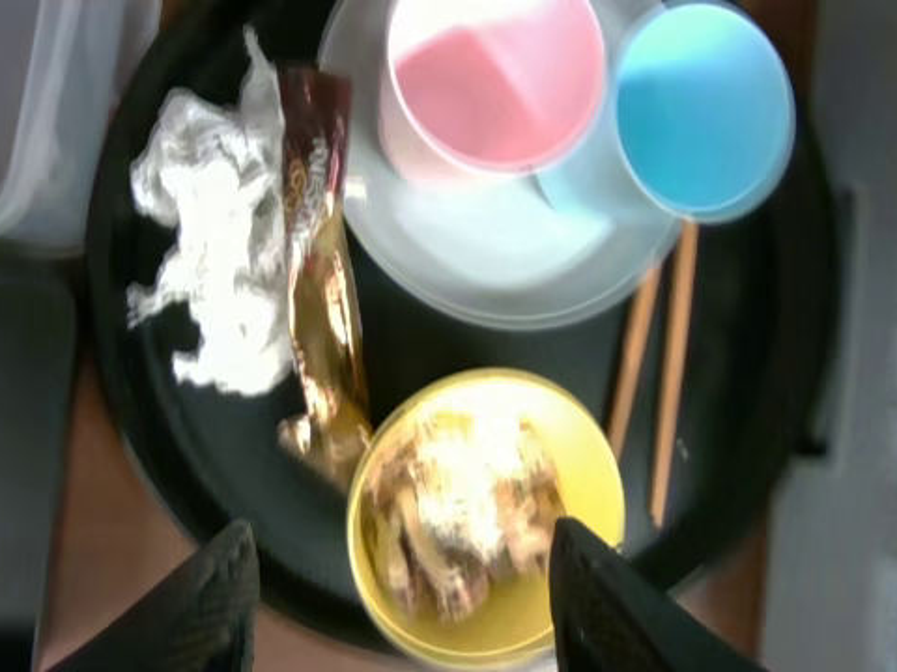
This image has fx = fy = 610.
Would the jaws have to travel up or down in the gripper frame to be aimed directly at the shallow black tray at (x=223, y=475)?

down

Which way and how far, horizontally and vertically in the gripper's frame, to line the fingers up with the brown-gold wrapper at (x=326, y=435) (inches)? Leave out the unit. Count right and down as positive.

-1.4, 3.1

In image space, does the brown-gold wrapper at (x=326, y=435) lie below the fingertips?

no

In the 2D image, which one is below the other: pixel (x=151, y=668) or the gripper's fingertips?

pixel (x=151, y=668)

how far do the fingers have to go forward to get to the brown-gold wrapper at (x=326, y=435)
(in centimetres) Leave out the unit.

14.2

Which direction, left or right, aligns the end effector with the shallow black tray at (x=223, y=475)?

left

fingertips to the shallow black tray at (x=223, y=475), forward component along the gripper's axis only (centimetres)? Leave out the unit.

14.4

